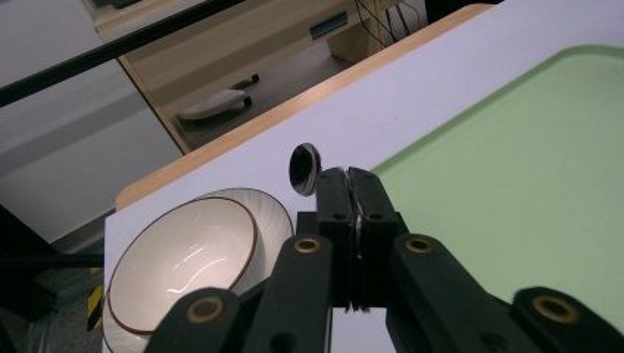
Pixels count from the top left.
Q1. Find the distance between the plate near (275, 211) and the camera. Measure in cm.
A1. around 30.8 cm

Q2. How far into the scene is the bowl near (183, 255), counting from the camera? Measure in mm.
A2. around 276 mm

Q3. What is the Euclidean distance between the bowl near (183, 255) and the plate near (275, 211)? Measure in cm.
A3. around 9.0 cm

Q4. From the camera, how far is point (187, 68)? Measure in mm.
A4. around 1335 mm

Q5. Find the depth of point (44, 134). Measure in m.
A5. around 1.152 m

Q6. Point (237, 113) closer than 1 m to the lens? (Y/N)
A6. N

